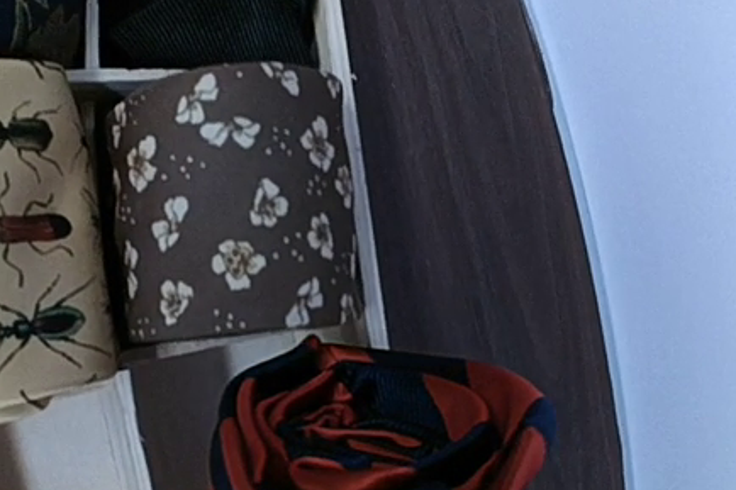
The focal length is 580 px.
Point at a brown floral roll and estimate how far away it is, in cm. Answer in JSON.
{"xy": [233, 172], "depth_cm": 12.1}
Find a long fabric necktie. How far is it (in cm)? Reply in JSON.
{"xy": [372, 470], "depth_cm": 9.0}
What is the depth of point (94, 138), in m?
0.14
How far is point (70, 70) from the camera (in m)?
0.12
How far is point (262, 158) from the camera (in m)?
0.12
